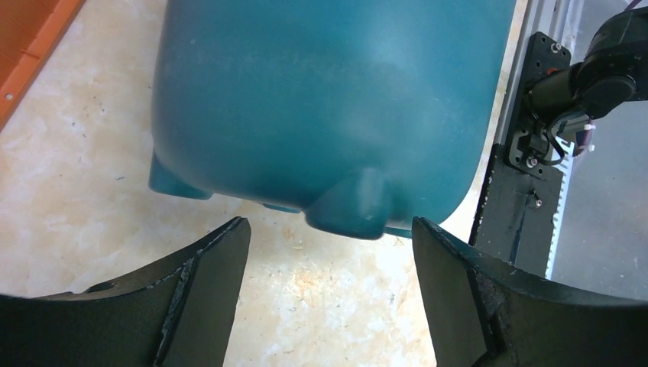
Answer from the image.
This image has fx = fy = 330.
For the orange bin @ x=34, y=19, what's the left/right correction for the gripper in centimeters? Use a full sentence. To be in line with the orange bin, the fingertips should slide 23.2cm to the left.
How far does the hand need to go straight ahead to be even with the orange bin in centimeters? Use a full sentence. Moving straight along its axis, the tool tip reaches the level of the orange bin after 18.3cm.
Looking down the gripper's axis, how far ahead of the tips is the smooth teal container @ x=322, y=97 in centimeters? Use a full sentence. In the pointing direction, the distance still to close between the jaws and the smooth teal container is 2.4cm.
Is the smooth teal container within 2.5cm of the gripper's line of approach? no
